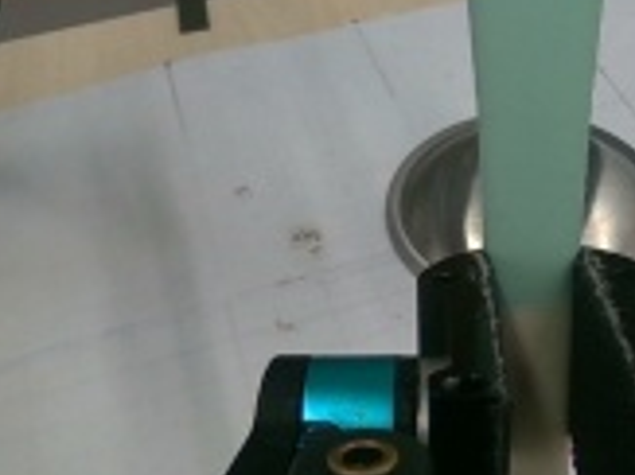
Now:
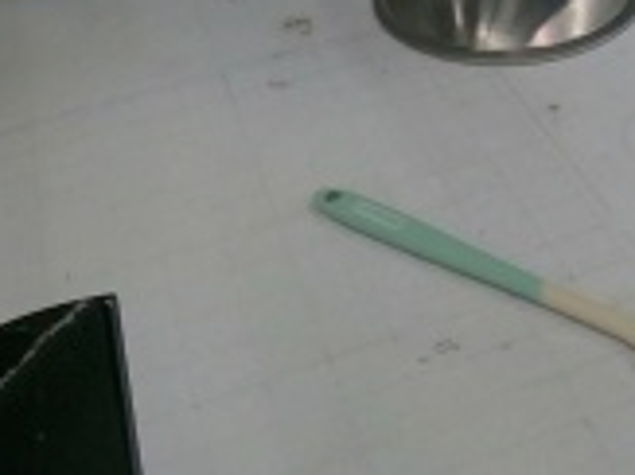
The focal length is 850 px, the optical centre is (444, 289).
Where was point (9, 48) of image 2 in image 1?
[1, 244]
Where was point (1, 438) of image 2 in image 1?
on the gripper
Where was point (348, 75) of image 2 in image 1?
[359, 319]
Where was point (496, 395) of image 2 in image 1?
out of view
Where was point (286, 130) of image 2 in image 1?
hidden
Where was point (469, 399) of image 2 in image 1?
out of view
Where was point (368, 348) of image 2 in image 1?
out of view
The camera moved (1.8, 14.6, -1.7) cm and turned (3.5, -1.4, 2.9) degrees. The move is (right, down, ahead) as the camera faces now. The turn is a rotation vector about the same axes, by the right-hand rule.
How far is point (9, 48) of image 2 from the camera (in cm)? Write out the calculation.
Match in image 1: (1, 244)
Lens distortion: small
Without the rotation = (1, 244) rotated by (-3.5, 1.4, -2.9) degrees = (27, 318)
Parallax in y = 318 − 48 = 270 px
Pixels from centre = 318 − 289 = 29 px
Depth = (focal length × move down − pixels from centre × move ahead) / parallax = (850 × 14.6 − 29 × (-1.7)) / 270 = (12410 − (-49.3)) / 270 = 12459.3 / 270 = 46.1 cm
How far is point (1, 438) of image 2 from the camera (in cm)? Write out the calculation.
Match in image 1: it moves with the camera, so can't triangulate
Depth by eye ≈ 6.5 cm
